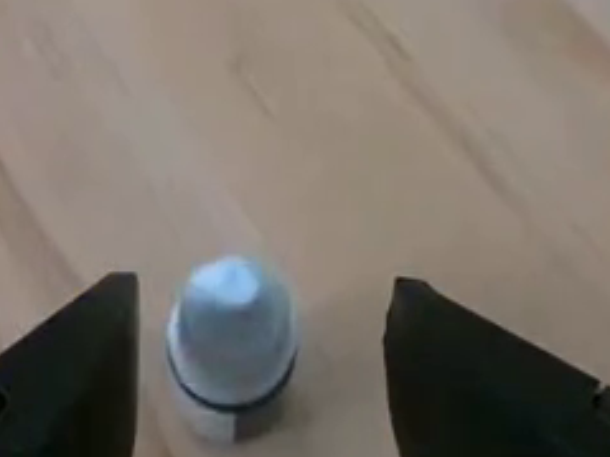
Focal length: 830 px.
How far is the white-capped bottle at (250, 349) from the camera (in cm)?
11.8
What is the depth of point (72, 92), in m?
0.183
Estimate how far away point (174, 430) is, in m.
0.146
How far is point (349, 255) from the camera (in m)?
0.162
